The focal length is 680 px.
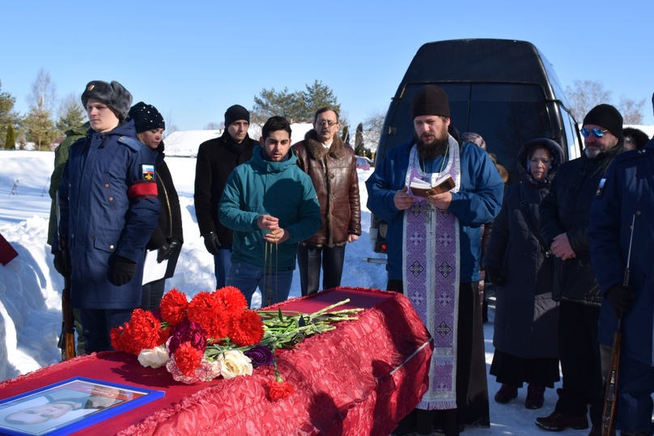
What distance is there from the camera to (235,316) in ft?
8.34

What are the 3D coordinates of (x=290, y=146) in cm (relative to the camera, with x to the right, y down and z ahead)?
(-28, -56, 536)

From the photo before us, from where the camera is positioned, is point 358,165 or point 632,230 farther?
point 358,165

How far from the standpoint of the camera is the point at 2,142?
44.8 m

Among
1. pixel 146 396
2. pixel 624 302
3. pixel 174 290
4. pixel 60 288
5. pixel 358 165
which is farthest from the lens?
pixel 358 165

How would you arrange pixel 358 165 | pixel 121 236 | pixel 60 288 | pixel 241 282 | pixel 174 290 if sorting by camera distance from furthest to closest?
pixel 358 165
pixel 60 288
pixel 241 282
pixel 121 236
pixel 174 290

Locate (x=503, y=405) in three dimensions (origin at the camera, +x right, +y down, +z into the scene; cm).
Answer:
(127, 135, 491)

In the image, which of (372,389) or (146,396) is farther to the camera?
(372,389)

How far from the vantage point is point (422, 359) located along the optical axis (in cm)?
362

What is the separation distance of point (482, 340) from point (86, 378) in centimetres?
280

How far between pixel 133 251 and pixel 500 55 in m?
4.56

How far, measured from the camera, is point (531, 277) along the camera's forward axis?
503 cm

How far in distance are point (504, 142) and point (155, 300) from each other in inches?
149

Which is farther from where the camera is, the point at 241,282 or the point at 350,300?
the point at 241,282

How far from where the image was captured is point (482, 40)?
701 cm

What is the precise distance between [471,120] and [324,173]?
6.00ft

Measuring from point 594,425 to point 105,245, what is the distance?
3135 mm

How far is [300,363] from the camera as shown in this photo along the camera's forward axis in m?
2.62

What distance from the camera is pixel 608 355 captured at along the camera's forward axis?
3520mm

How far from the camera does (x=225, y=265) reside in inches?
229

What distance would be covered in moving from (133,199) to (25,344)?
2.34 m

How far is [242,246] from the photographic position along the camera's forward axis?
4730mm

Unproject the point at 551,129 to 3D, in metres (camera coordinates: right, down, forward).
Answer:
(2.18, -0.85, 6.63)
